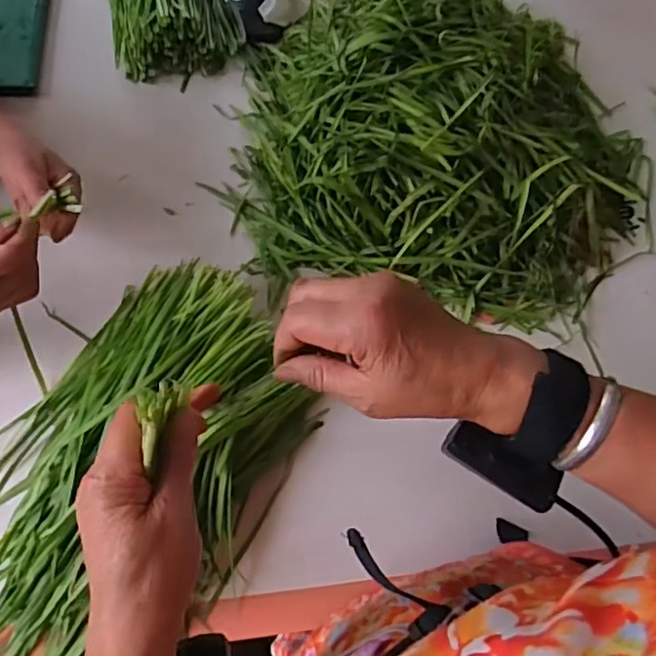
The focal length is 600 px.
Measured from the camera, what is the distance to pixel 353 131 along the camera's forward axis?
56.8cm

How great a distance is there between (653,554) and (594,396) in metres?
0.094

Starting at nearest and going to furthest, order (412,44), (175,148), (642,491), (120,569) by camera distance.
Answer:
(120,569) < (642,491) < (412,44) < (175,148)

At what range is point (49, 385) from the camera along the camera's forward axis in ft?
1.850

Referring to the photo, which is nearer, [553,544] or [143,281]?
[553,544]

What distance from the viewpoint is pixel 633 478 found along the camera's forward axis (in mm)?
305

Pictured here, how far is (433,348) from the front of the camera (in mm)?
310

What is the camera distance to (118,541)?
277mm

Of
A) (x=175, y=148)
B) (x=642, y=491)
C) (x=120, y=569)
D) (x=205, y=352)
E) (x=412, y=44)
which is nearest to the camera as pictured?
(x=120, y=569)

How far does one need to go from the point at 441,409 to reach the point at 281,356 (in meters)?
0.095

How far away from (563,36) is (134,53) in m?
0.517

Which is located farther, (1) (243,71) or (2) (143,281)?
(1) (243,71)

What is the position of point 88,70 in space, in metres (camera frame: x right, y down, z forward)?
(-0.281, -0.301, 0.701)

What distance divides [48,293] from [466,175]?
426 mm

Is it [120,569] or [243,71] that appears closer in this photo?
[120,569]

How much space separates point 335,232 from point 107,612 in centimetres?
41.7

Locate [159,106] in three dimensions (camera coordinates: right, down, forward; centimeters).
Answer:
(-19.4, -25.5, 69.1)

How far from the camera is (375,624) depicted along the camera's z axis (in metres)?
0.348

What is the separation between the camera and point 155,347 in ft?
1.712

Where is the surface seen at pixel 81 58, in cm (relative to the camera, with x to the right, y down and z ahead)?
(-29.1, -31.8, 70.7)

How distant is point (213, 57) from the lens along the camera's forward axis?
699 mm

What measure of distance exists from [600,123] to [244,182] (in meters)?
0.418

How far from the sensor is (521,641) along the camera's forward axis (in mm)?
213
